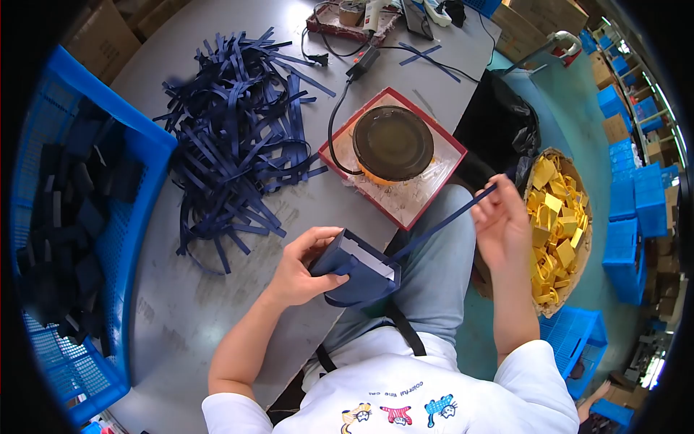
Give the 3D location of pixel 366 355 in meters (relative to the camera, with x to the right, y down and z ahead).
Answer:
(0.017, 0.234, 0.341)

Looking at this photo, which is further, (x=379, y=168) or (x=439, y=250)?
(x=439, y=250)

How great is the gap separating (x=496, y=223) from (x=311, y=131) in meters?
0.325

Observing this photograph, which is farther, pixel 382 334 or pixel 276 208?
pixel 382 334

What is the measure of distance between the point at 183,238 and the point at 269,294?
8.68 inches

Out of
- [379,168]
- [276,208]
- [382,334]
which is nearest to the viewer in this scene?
[379,168]

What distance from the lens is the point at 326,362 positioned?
35.8 cm

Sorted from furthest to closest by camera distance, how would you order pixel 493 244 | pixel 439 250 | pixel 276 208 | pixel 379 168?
1. pixel 439 250
2. pixel 276 208
3. pixel 379 168
4. pixel 493 244

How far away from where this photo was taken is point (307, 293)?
249 millimetres

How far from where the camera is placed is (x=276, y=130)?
13.97 inches

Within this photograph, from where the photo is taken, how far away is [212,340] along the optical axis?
32.4 centimetres

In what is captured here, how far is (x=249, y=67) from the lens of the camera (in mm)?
371

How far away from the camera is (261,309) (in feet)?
0.857

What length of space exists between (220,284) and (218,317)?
68 mm

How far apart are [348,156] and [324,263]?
0.626 ft

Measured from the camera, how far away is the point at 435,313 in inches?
17.00

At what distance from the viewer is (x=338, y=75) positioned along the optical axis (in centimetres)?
38.1

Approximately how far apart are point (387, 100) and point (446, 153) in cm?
15.0

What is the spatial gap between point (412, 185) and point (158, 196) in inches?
19.91

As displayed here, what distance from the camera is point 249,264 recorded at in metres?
0.338

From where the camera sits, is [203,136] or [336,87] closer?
[203,136]

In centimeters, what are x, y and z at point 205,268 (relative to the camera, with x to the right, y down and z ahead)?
(-26.8, 8.4, 32.4)

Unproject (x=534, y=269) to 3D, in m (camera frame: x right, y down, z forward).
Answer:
(0.737, 0.200, 0.692)
